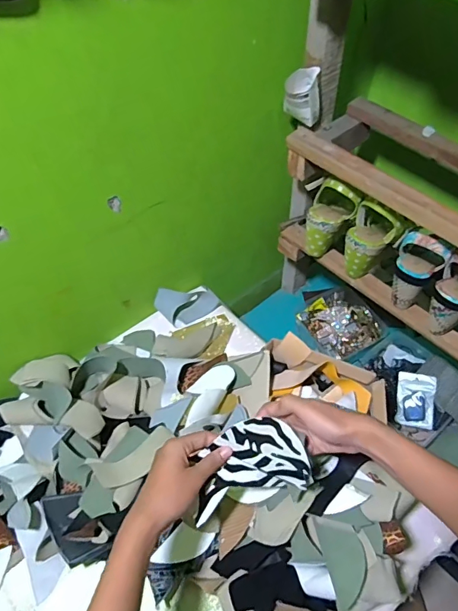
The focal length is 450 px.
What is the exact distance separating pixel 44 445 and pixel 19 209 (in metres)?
0.343

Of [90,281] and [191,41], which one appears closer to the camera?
[191,41]

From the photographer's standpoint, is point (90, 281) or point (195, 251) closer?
point (90, 281)

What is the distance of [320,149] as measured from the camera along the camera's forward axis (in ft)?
2.270

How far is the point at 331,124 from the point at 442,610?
1.299m

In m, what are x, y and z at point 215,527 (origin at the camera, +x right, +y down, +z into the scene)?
(-0.015, 0.282, 0.568)

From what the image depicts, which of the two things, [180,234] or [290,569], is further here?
[180,234]

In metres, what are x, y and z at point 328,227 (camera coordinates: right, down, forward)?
(0.172, -0.133, 0.750)

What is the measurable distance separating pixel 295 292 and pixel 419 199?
1.662 ft

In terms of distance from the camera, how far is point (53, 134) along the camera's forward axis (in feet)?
1.809

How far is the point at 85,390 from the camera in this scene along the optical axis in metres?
0.732

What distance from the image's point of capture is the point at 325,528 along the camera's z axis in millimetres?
504

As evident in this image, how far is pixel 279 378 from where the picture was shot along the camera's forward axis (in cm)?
69.8

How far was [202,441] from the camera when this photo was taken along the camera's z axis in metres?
0.495

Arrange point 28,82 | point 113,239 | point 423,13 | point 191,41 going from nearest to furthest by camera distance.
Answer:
point 28,82
point 191,41
point 113,239
point 423,13

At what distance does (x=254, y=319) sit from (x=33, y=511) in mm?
610

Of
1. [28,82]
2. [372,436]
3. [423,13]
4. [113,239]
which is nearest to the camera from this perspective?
[372,436]

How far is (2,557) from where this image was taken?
62.0 centimetres

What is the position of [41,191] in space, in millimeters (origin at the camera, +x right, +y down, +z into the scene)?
(-228, -140, 584)

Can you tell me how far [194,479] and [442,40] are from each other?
2.790ft

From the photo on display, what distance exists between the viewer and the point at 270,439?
0.481 meters

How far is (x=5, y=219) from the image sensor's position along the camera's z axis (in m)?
0.573

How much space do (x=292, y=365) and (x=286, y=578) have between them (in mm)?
301
